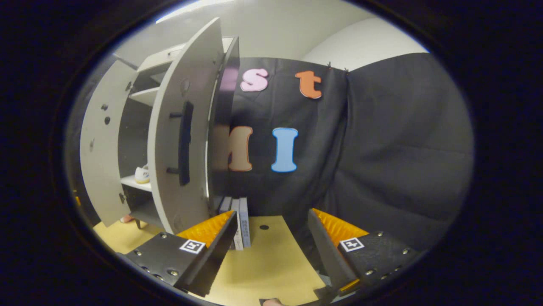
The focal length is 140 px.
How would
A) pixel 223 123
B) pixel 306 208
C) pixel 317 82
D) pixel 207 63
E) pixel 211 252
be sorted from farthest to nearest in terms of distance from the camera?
1. pixel 306 208
2. pixel 317 82
3. pixel 223 123
4. pixel 207 63
5. pixel 211 252

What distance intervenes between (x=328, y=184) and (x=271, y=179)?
44.5cm

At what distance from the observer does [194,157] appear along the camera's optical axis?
305 millimetres

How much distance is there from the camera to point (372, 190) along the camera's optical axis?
625mm

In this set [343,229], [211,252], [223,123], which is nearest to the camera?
[211,252]

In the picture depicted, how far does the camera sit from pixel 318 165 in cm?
89.6

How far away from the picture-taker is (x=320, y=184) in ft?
3.14

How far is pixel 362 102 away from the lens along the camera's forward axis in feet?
2.42

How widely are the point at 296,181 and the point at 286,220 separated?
15.08 inches

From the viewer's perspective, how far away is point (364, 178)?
2.283 feet

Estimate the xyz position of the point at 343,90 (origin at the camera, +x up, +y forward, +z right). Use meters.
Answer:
(0.585, 0.847, 0.560)

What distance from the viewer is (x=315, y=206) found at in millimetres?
987

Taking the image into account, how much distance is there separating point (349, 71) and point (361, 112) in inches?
21.08

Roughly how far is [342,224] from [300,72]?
108.1 centimetres

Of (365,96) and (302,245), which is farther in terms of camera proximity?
(302,245)

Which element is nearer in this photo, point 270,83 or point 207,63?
point 207,63

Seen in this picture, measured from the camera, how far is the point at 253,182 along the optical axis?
88.7cm

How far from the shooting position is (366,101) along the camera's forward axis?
2.284 ft

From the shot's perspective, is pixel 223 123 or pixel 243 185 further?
pixel 243 185

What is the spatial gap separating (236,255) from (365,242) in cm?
63.1

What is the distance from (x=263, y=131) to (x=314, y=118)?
0.37 metres

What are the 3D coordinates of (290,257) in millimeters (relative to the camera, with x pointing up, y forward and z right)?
(-518, 451, 82)

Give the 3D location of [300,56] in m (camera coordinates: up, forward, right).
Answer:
(2.006, 1.777, 0.491)
